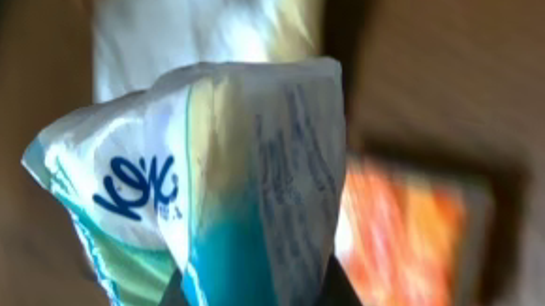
depth to the surface at [429, 282]	22.8 centimeters
sensor-to-surface at [190, 203] distance	7.6 centimeters
the surface at [124, 32] distance from viewpoint	26.2 centimeters
3D dist the surface at [429, 282] to the surface at [10, 301]	41.0 centimeters
the surface at [311, 162] observed depth	8.6 centimeters
